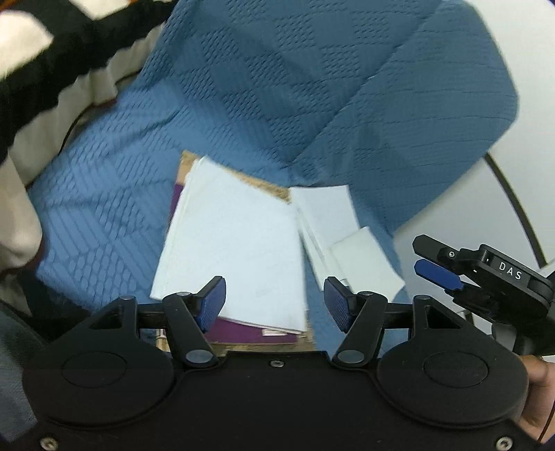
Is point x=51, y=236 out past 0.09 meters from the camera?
yes

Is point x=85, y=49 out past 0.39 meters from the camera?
no

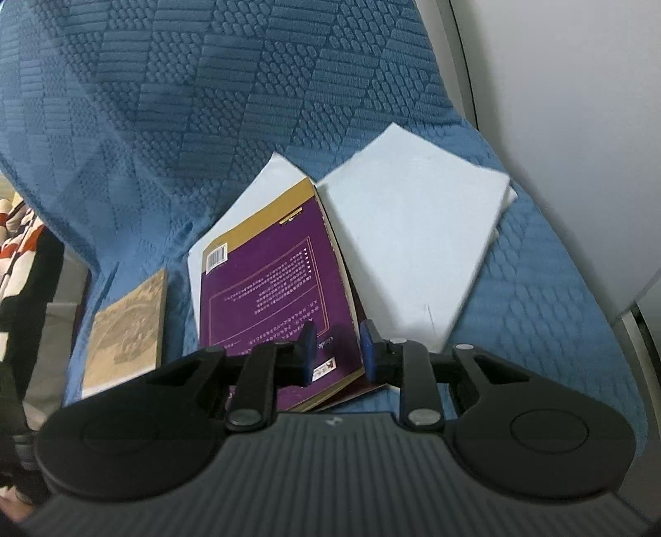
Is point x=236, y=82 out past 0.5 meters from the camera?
no

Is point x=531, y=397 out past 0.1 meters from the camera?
no

